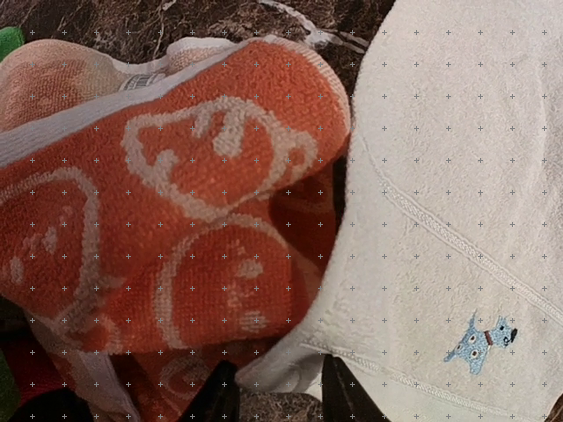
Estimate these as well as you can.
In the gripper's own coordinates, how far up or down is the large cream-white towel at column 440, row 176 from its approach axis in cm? 5.1 up
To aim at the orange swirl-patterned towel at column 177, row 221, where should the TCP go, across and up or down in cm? 2.4 left, 5.8 up
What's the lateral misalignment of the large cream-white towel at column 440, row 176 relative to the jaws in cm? 7.4 right
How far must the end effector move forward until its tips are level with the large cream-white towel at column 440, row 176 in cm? 5.9
